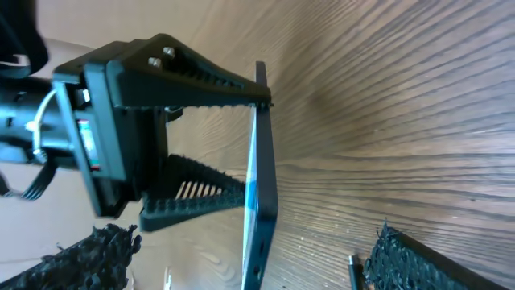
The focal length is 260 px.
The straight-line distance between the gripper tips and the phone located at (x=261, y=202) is 0.7 in.
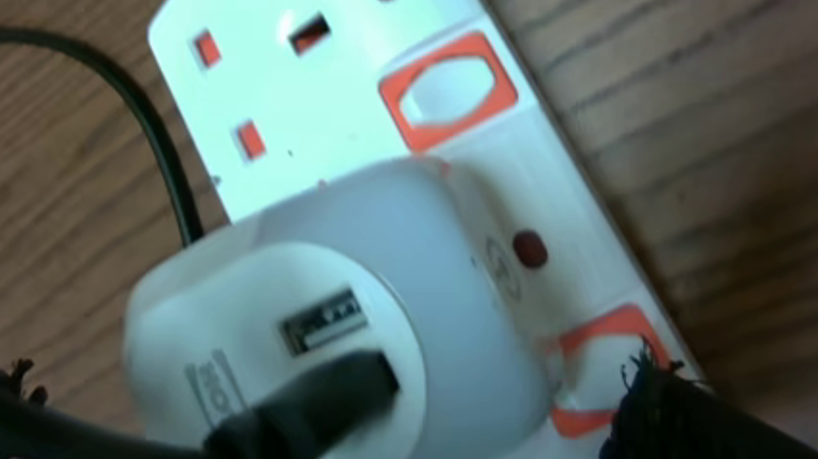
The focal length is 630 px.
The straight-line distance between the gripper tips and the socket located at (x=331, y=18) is 2.7 in.
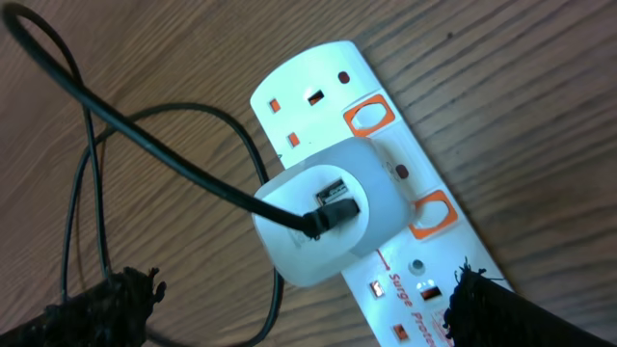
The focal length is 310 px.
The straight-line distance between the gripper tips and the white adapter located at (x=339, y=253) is 1.3 in.
